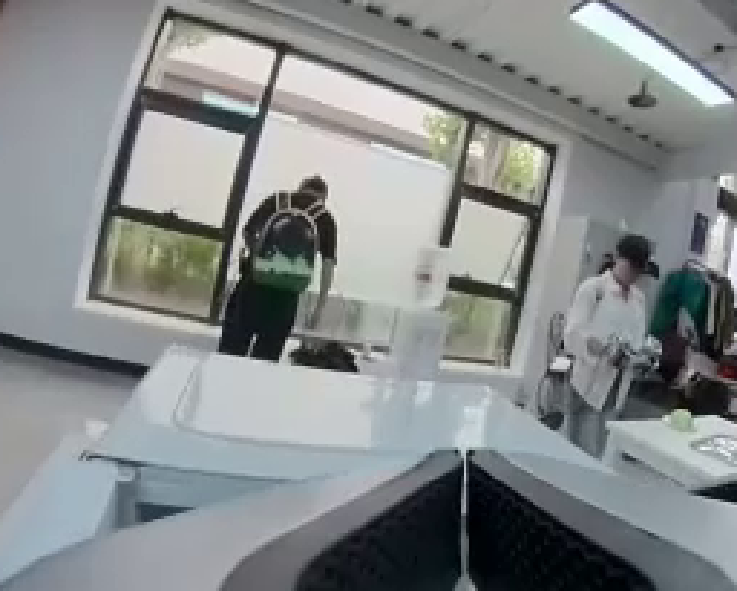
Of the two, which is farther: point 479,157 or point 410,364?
point 479,157

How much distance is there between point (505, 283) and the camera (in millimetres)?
3870

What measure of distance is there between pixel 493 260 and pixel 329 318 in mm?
1653

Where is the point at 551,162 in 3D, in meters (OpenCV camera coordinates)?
(1.696, -1.242, 3.715)

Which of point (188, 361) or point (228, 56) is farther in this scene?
point (228, 56)

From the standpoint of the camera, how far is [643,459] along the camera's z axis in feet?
4.259

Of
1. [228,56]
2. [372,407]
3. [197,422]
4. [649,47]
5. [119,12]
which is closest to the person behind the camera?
[197,422]

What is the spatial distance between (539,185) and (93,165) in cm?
361.7

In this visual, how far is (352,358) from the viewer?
281.3cm

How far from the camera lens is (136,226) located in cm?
312.1

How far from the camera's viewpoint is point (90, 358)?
295.3 centimetres

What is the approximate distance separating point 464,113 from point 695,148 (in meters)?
2.291

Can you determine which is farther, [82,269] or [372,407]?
[82,269]

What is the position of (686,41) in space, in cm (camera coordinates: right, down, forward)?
(189.2, -154.0, 192.3)

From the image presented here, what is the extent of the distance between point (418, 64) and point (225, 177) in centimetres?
170.5

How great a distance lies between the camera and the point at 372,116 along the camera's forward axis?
3.376 meters

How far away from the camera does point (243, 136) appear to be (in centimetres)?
318.1

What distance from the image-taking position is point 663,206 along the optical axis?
12.445 ft

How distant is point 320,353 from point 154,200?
1.697 meters

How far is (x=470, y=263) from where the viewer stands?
12.373 ft

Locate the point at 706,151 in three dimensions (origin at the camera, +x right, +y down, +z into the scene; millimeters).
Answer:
(3088, -1296, 3109)

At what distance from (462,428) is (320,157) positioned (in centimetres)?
316.9

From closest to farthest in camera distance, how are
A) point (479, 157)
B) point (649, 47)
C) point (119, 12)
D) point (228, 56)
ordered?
point (649, 47), point (119, 12), point (228, 56), point (479, 157)
